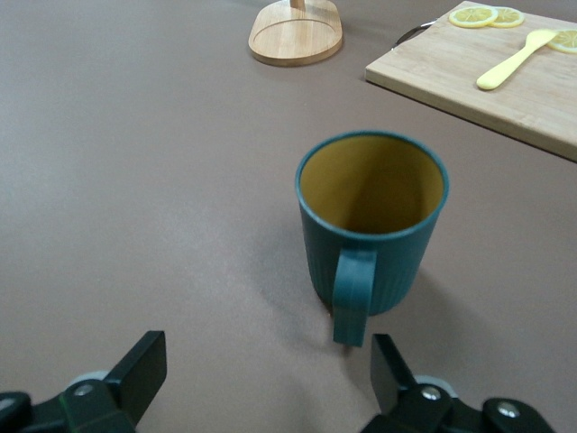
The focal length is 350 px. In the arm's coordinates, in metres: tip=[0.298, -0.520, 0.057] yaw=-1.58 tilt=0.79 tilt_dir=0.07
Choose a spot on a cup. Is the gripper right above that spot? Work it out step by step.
Cup: pixel (371, 187)
Where the gripper would land: (285, 391)
Error right in the picture ~ 0.068 m
Error up in the picture ~ 0.120 m
Picture right, in the arm's axes = (cos(yaw), sin(yaw)) = (cos(-1.58), sin(-1.58)) = (-0.009, -1.000)
Picture up, in the arm's axes = (-sin(yaw), cos(yaw)) = (1.000, -0.009)
Move = error right * picture right + error up * picture up = 0.068 * (-0.009, -1.000) + 0.120 * (1.000, -0.009) = (0.119, -0.069) m
Goal = tip + move = (0.298, -0.520) + (0.119, -0.069) = (0.417, -0.589) m
Length of the move = sqrt(0.119**2 + (-0.069)**2) = 0.138 m
Lined up (within 0.02 m)? 0.138 >= 0.02, so no
